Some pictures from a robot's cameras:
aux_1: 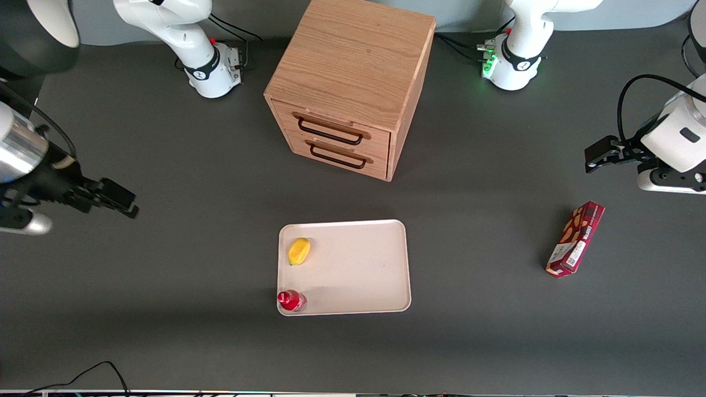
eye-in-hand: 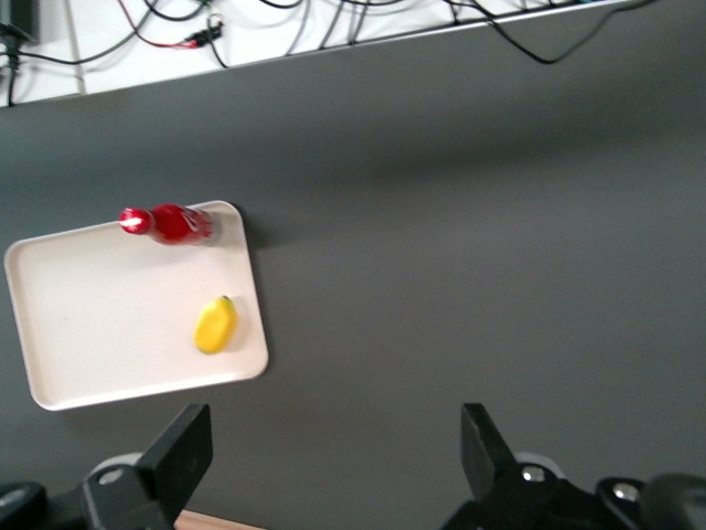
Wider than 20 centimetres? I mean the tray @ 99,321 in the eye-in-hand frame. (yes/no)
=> Yes.
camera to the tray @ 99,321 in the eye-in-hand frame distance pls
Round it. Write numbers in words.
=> Sixty-five centimetres.
